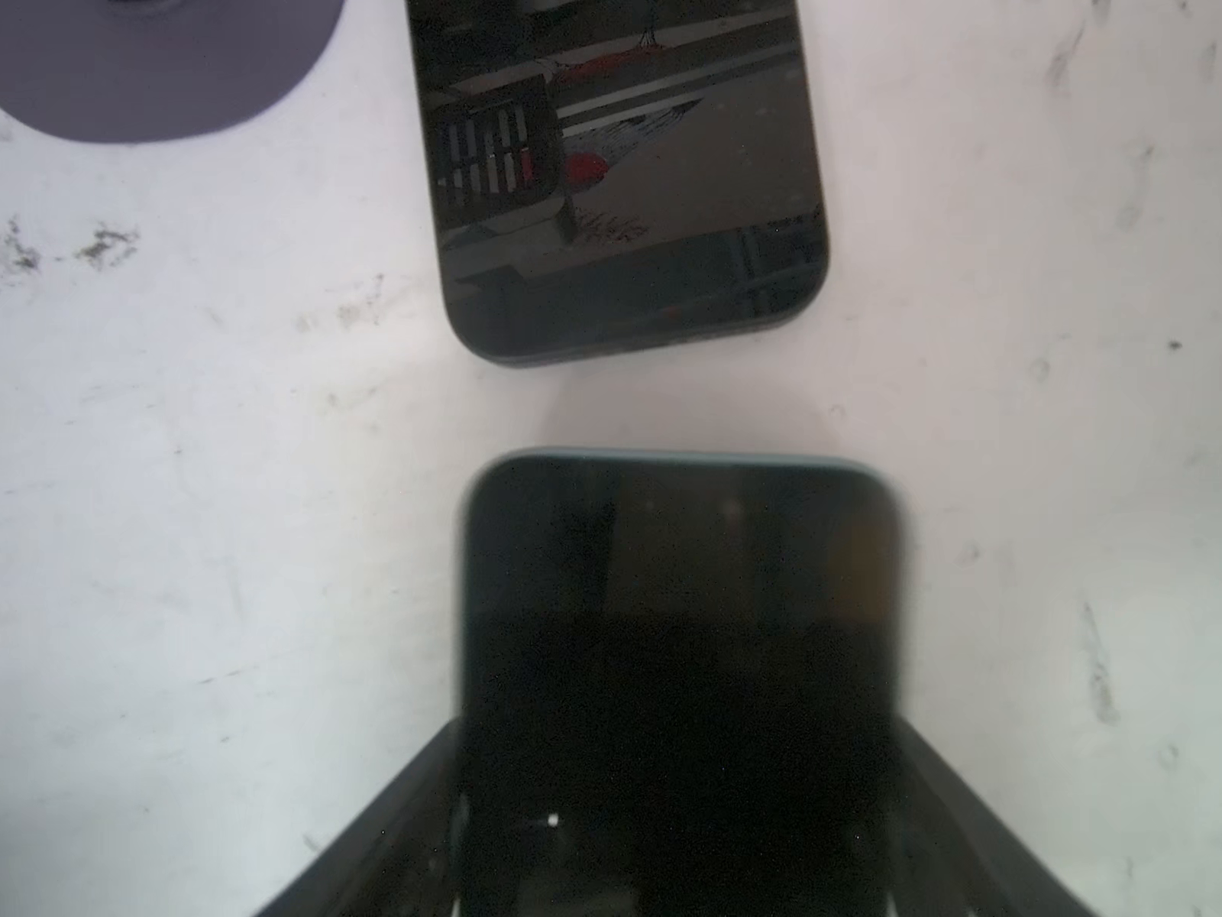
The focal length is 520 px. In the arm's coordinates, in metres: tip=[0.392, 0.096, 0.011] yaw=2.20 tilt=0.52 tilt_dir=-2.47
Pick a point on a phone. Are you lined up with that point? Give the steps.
Phone: pixel (617, 122)
Spot straight below the gripper: (673, 736)
Gap right in the image: about -0.011 m
Gap up in the image: about 0.108 m
Image right, in the arm's axes = (cos(yaw), sin(yaw)) = (cos(2.20), sin(2.20)) = (-0.589, 0.808)
Image up, in the arm's axes = (-sin(yaw), cos(yaw)) = (-0.808, -0.589)
Move = gap right * image right + gap up * image up = -0.011 * (-0.589, 0.808) + 0.108 * (-0.808, -0.589) = (-0.081, -0.073) m
New position = tip + move = (0.392, 0.096) + (-0.081, -0.073) = (0.311, 0.023) m
Distance to move = sqrt((-0.081)^2 + (-0.073)^2) = 0.109 m
Lined up (within 0.02 m)? 0.109 >= 0.02, so no
